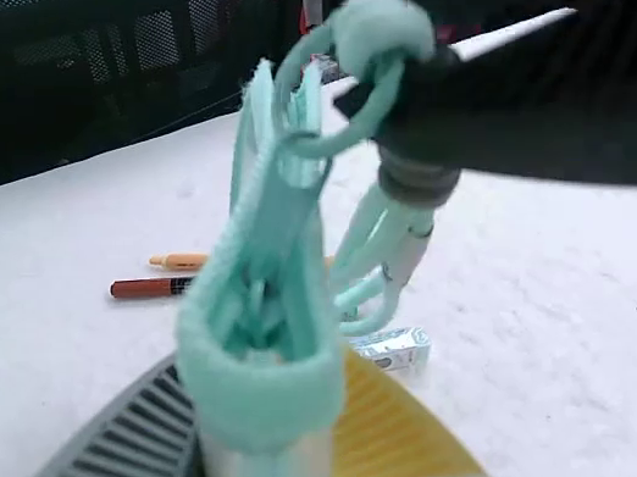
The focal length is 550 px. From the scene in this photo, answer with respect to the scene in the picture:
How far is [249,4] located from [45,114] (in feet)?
0.873

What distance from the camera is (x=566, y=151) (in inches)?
2.72

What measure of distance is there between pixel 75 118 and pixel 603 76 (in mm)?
657

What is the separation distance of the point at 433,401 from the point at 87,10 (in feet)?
1.573

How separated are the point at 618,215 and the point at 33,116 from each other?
0.588 meters

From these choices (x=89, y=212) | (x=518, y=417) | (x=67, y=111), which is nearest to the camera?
(x=518, y=417)

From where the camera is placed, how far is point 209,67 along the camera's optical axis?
0.666m

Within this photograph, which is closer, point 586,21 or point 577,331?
point 586,21

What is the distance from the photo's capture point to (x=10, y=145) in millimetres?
629

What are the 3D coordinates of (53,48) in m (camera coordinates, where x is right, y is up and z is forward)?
(-0.275, 0.197, 0.554)

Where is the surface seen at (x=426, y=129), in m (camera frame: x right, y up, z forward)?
(0.015, 0.015, 0.079)

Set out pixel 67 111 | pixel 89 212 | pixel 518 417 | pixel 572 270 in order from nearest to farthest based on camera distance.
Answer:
1. pixel 518 417
2. pixel 572 270
3. pixel 89 212
4. pixel 67 111

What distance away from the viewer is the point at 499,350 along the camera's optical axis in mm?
331

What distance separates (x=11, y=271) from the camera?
40.5 cm

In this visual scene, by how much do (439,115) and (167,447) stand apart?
0.064 metres

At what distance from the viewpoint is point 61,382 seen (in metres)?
0.327

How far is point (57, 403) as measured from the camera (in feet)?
1.035

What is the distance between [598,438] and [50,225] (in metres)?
0.407

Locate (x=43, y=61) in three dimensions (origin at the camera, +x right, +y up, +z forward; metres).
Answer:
(-0.290, 0.186, 0.563)

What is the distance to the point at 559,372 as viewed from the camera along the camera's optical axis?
0.318 m

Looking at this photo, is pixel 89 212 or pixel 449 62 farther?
pixel 89 212

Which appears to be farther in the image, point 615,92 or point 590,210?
point 590,210

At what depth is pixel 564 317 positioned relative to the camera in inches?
13.67
